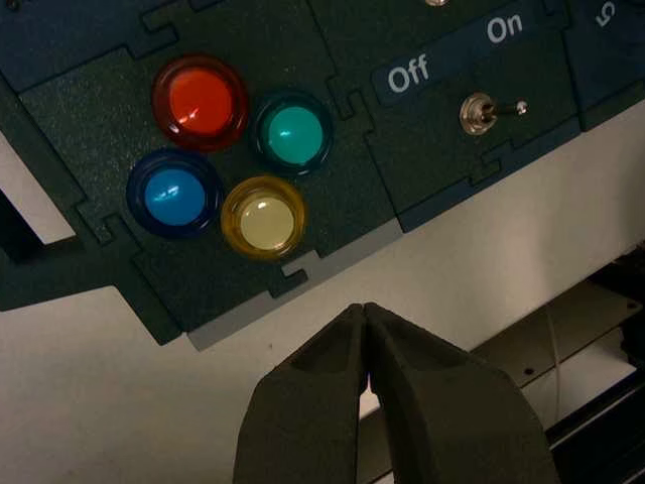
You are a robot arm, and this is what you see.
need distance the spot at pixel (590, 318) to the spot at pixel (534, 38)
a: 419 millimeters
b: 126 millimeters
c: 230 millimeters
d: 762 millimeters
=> a
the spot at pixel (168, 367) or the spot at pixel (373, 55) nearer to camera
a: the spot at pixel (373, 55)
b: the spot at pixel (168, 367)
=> a
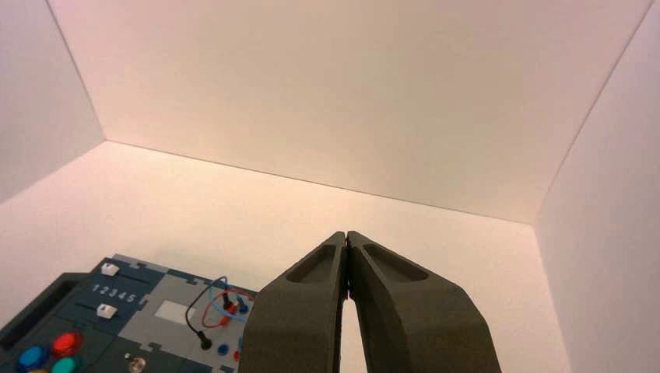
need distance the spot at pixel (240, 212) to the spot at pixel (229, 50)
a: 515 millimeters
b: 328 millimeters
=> b
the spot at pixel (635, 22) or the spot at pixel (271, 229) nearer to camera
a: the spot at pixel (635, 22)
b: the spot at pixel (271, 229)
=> a
